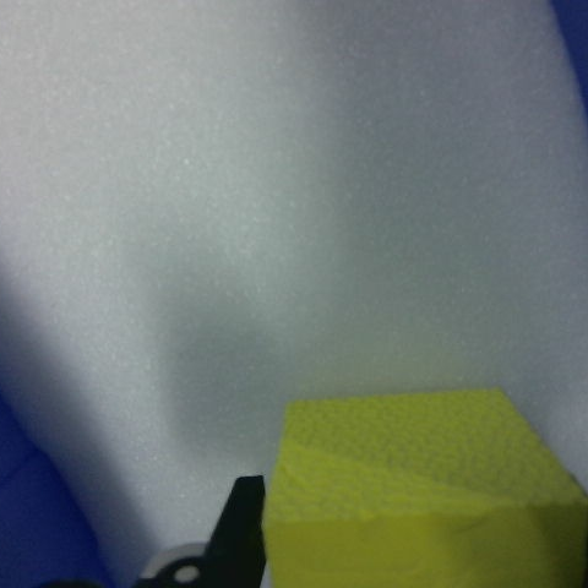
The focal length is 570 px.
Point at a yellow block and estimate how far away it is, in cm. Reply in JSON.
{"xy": [412, 490], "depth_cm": 10.9}
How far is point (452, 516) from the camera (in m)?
0.103
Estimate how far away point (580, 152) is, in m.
0.145
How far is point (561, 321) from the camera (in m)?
0.154
